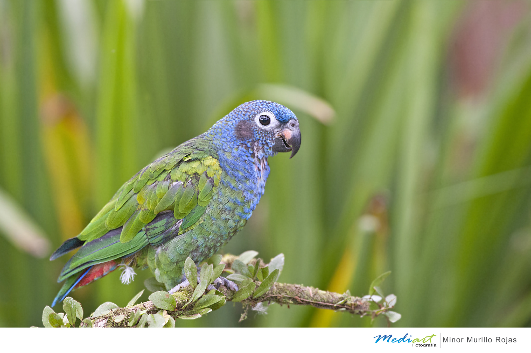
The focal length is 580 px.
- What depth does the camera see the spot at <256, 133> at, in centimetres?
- 46.4 cm
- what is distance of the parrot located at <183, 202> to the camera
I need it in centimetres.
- 45.2 cm
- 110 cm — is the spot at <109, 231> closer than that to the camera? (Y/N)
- Y
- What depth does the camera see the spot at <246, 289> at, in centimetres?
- 45.2 cm
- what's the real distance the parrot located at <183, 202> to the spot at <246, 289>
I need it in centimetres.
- 8.4 cm
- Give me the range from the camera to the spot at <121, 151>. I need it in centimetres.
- 59.3 cm
